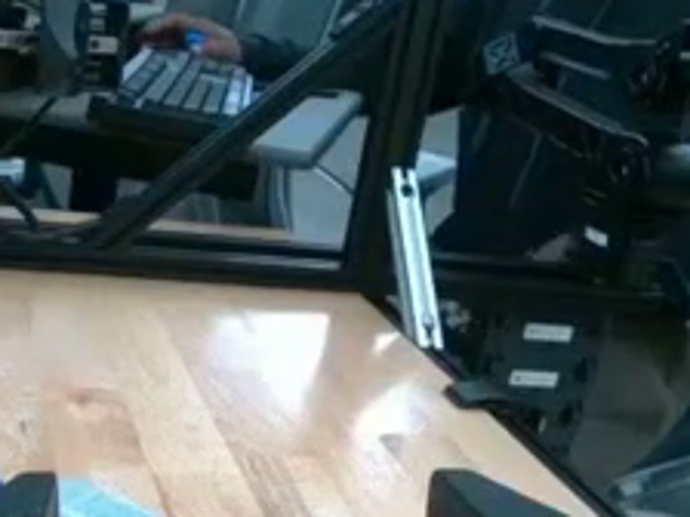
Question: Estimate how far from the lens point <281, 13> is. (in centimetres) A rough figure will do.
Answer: Around 197 cm

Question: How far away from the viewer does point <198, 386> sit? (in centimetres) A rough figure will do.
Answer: Around 58 cm

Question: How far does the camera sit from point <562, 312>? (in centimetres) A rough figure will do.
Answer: Around 89 cm

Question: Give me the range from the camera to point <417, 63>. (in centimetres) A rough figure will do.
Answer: Around 77 cm

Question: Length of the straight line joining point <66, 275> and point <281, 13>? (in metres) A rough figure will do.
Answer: Around 1.34 m

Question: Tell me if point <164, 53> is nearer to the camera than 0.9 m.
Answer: No

